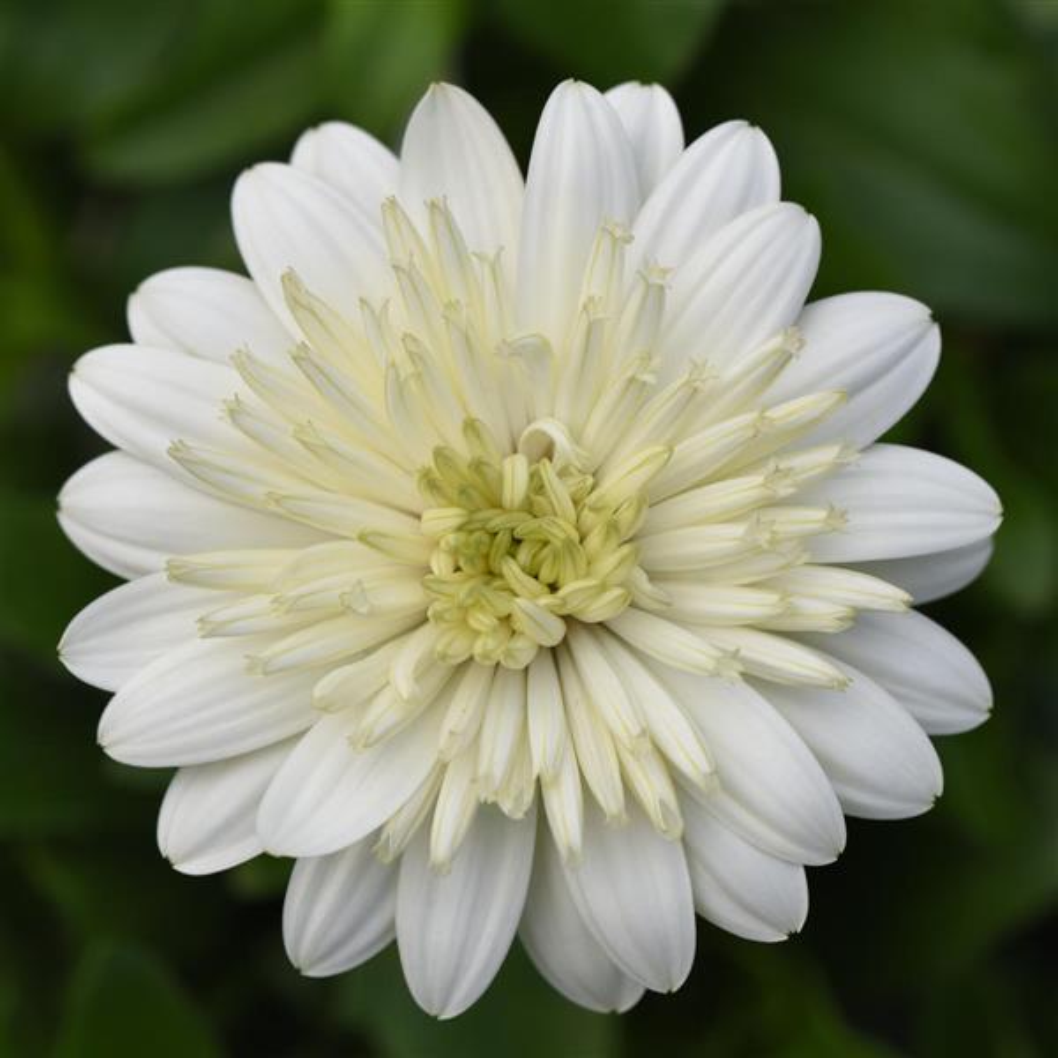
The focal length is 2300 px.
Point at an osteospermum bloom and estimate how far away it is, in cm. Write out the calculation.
Pixel: (526, 549)
Endpoints: (159, 274), (843, 831)
Size in pixels = √((843 - 159)² + (831 - 274)²) = 882 px
Actual size ≈ 5.6 cm
Distance = focal length × actual size / size in pixels = 2300 × 5.6 / 882 = 14.6 cm
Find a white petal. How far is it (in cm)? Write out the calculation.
Pixel: (157, 519)
Endpoints: (59, 501), (320, 540)
Size in pixels = √((320 - 59)² + (540 - 501)²) = 264 px
Actual size ≈ 1.7 cm
Distance = focal length × actual size / size in pixels = 2300 × 1.7 / 264 = 14.8 cm
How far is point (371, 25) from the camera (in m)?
0.190
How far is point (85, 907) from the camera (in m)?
0.208
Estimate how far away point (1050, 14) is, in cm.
21.8
